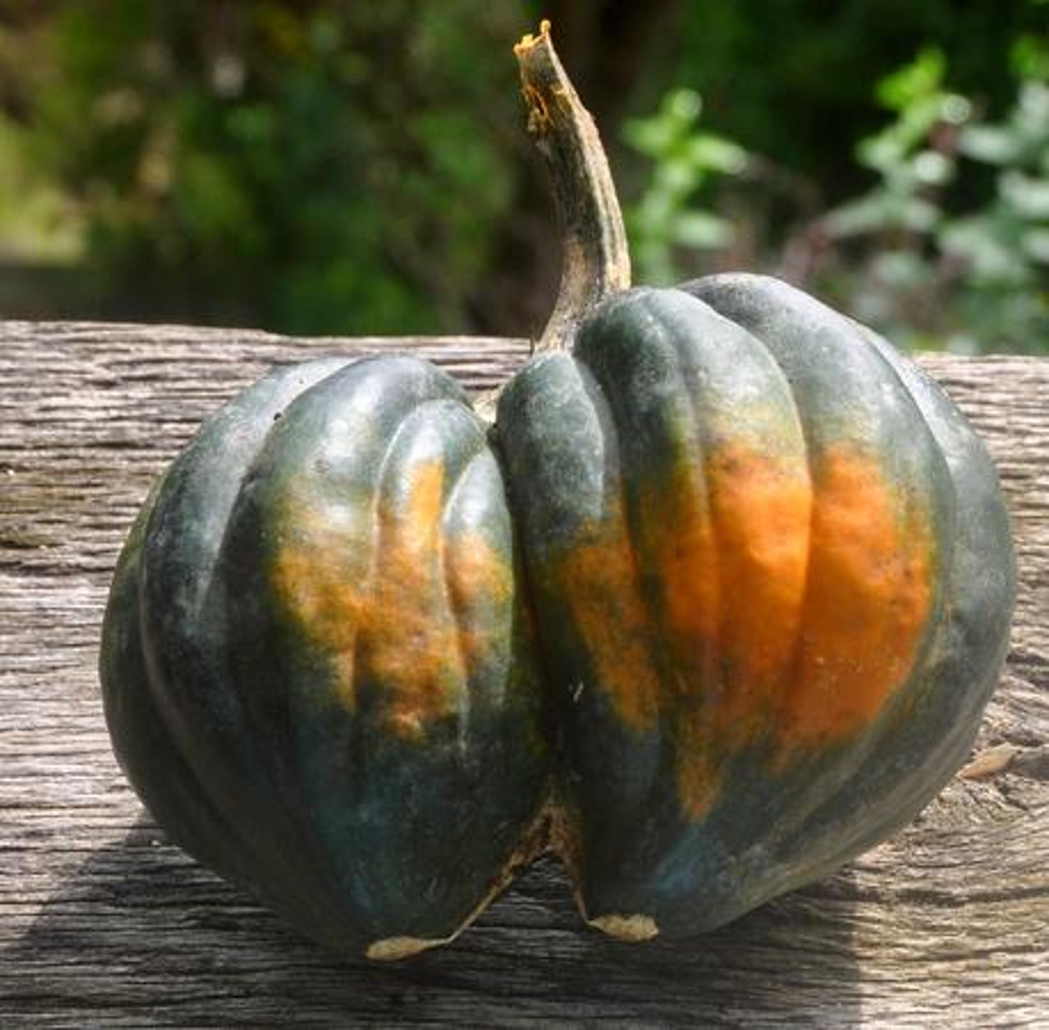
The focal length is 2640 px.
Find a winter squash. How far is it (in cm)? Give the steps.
Position in the image: (567, 608)
Edge pixels: (108, 718), (999, 499)
Span in pixels = √((999 - 108)² + (718 - 499)²) = 918 px
Physical span ≈ 15.6 cm
Depth = focal length × physical span / span in pixels = 2640 × 15.6 / 918 = 44.9 cm
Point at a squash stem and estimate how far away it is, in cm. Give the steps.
Position in the image: (572, 190)
Edge pixels: (545, 21), (570, 343)
Span in pixels = √((570 - 545)² + (343 - 21)²) = 323 px
Physical span ≈ 6.5 cm
Depth = focal length × physical span / span in pixels = 2640 × 6.5 / 323 = 53.1 cm
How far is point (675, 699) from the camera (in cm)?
44.3
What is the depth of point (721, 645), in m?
0.439
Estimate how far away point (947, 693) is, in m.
0.458
